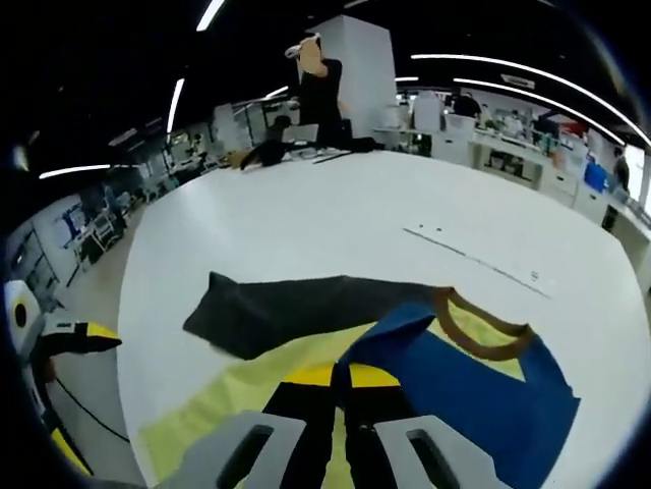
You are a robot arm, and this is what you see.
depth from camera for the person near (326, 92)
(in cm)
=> 118.2
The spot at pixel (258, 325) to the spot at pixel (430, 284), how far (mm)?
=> 229
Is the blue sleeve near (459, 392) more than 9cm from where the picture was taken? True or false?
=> true
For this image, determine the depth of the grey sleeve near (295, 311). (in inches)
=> 10.2
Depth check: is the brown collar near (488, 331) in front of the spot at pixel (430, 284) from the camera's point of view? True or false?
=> true
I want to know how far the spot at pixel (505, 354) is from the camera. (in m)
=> 0.167
